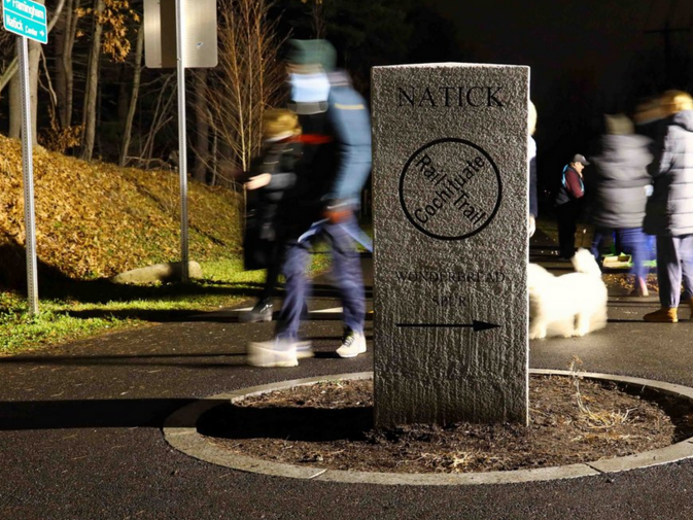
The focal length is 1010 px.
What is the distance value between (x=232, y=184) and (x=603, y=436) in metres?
24.5

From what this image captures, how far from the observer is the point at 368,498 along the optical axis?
3937mm

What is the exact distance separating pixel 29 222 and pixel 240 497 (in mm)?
5521

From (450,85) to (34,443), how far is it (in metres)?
2.59

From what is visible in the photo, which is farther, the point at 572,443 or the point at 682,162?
the point at 682,162

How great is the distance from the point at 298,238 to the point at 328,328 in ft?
6.91

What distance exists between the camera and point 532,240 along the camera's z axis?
20206 millimetres

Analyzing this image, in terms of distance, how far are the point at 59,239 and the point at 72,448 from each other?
30.6 ft

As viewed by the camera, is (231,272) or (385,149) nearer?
(385,149)

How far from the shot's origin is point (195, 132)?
102 ft

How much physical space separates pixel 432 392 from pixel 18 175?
1191 centimetres

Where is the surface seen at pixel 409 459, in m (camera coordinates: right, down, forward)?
(0.28, 0.89, 4.49)

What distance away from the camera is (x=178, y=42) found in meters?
12.3

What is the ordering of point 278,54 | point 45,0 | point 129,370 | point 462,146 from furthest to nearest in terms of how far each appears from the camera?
point 278,54, point 45,0, point 129,370, point 462,146

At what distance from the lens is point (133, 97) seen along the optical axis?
1096 inches

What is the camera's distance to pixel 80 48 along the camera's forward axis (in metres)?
34.7

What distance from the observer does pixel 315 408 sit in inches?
214

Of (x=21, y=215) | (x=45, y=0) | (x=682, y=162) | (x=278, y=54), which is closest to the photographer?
(x=682, y=162)

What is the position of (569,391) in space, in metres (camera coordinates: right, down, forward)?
(1.28, 0.76, 5.69)

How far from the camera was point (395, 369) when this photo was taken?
4780 millimetres

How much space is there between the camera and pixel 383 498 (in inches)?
155

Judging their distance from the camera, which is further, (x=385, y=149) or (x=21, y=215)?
(x=21, y=215)

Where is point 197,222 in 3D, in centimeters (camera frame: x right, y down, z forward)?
(-287, -72, 1982)
